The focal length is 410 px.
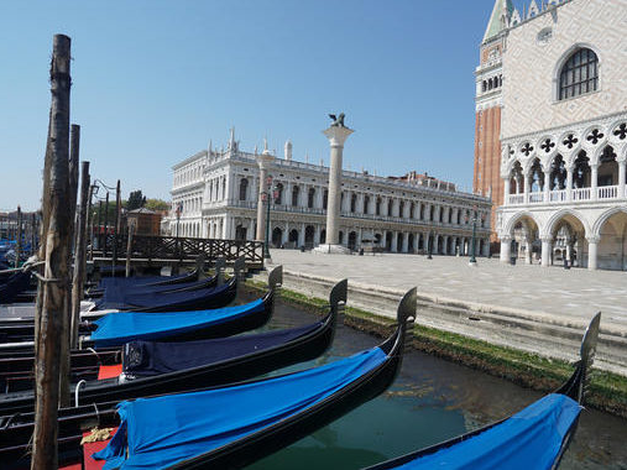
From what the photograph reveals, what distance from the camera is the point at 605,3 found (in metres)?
17.4

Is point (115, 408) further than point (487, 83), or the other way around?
point (487, 83)

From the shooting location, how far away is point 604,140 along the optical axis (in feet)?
55.9

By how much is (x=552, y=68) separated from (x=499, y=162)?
80.2 feet

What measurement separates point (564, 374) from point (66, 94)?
16.6 ft

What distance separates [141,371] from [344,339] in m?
3.97

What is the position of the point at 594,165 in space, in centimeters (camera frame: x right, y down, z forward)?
(1185, -295, 1731)

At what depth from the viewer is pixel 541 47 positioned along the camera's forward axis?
20.0 metres

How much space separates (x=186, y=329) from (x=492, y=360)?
3740 millimetres

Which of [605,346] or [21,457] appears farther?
[605,346]

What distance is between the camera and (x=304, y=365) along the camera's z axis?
5538mm

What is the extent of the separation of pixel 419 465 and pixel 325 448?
4.65 ft

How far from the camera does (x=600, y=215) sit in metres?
17.0

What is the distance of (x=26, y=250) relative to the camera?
24.0 meters

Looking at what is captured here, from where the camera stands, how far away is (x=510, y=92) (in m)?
21.4

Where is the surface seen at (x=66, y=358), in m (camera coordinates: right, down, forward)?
(-1.69, 0.84, 2.78)

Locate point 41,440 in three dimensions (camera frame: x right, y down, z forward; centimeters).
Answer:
(-132, 100, 197)

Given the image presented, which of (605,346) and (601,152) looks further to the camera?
(601,152)

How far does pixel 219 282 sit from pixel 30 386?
4403mm

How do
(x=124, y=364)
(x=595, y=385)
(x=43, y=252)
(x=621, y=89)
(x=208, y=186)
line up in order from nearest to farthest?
(x=43, y=252) → (x=124, y=364) → (x=595, y=385) → (x=621, y=89) → (x=208, y=186)

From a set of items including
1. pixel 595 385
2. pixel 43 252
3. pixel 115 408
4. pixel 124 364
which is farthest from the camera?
pixel 595 385

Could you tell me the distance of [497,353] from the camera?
16.7 feet

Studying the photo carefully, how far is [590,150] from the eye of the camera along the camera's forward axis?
17482 millimetres
